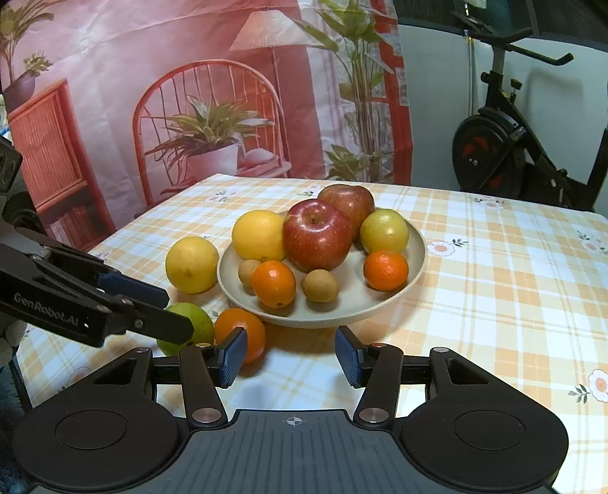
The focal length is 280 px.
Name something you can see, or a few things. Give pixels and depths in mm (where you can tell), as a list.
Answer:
- checked orange-and-white cloth (512,285): 201 mm
- beige plate (414,266)
- exercise bike (505,140): 827 mm
- mandarin (255,335): 185 mm
- green fruit (202,323): 192 mm
- printed backdrop (189,95): 587 mm

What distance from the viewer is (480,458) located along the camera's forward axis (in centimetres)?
3.6

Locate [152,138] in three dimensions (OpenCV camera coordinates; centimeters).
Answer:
(-35.1, -32.1, 60.4)

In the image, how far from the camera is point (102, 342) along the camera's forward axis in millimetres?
110

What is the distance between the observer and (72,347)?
232mm

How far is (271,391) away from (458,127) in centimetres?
163.5

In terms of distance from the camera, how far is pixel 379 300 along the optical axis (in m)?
0.222

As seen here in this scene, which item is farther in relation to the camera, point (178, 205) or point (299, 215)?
point (178, 205)

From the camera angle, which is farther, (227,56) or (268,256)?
(227,56)

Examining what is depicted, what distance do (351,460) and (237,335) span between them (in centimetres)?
8.5

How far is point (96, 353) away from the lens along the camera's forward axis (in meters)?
0.223

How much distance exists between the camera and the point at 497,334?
0.547ft

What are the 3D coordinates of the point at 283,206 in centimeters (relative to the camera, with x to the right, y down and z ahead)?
(-1.2, -9.0, 42.5)

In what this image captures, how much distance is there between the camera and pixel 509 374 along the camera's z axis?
13.8 cm

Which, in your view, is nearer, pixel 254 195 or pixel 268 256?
pixel 268 256

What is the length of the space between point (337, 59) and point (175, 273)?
0.804 m

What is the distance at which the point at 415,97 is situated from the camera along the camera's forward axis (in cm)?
116.7

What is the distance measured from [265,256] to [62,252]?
0.180 metres
